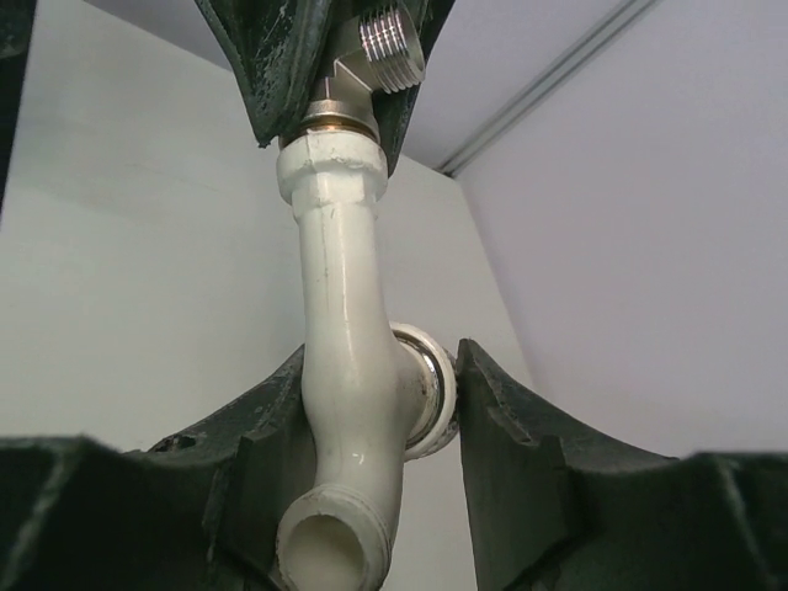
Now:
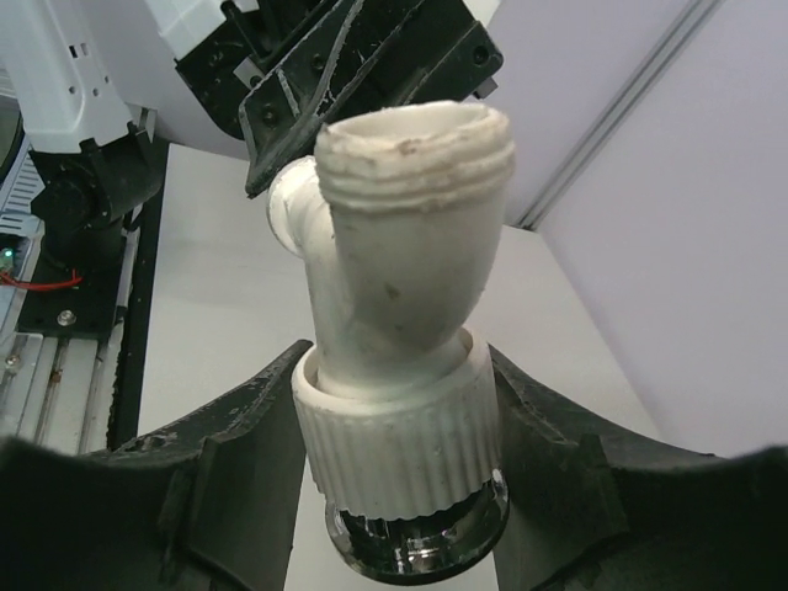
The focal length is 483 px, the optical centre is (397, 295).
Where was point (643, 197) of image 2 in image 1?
[562, 167]
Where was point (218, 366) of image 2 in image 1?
[92, 281]
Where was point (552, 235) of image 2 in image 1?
[469, 186]
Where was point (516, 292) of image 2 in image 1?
[428, 240]
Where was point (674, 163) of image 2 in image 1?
[597, 140]
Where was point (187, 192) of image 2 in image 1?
[62, 54]
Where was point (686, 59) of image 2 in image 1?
[630, 38]
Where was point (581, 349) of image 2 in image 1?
[480, 305]
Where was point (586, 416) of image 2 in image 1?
on the gripper
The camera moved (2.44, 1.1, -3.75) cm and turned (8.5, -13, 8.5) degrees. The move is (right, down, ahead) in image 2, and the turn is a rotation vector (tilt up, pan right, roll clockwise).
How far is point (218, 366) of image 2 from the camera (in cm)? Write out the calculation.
In image 1: (92, 281)
Lens distortion: small
Corrected for the turn = (92, 281) rotated by (-8.5, 13, -8.5) degrees = (231, 384)
Disparity in y = 384 - 366 = 18 px
Pixels from centre = 384 - 295 = 89 px
Depth = (focal length * move down - pixels from centre * move ahead) / disparity = (483 * 1.1 - 89 * (-3.75)) / 18 = (531.3 - (-333.75)) / 18 = 865.05 / 18 = 48.1 cm
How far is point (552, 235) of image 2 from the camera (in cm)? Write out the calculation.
In image 1: (469, 186)
Lens distortion: small
Corrected for the turn = (469, 186) rotated by (-8.5, 13, -8.5) degrees = (571, 237)
Disparity in x = 571 - 552 = 19 px
Pixels from centre = 571 - 397 = 174 px
Depth = (focal length * move right - pixels from centre * move ahead) / disparity = (483 * 2.44 - 174 * (-3.75)) / 19 = (1178.52 - (-652.5)) / 19 = 1831.02 / 19 = 96.4 cm
